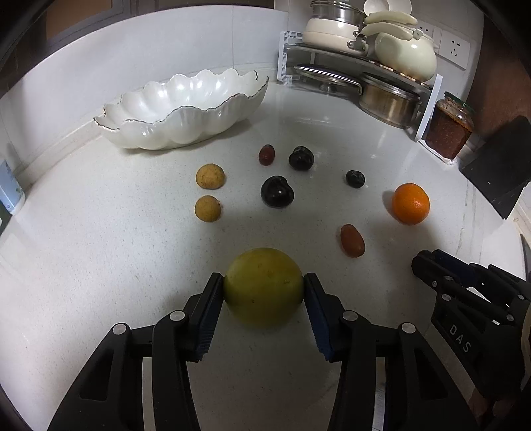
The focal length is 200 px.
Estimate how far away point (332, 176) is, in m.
0.217
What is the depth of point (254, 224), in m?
0.171
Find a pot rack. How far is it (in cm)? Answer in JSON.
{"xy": [294, 53], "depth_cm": 41.3}
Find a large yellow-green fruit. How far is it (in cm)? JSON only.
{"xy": [262, 284], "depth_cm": 9.4}
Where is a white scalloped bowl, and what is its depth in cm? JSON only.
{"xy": [183, 111], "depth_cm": 17.0}
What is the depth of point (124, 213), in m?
0.175
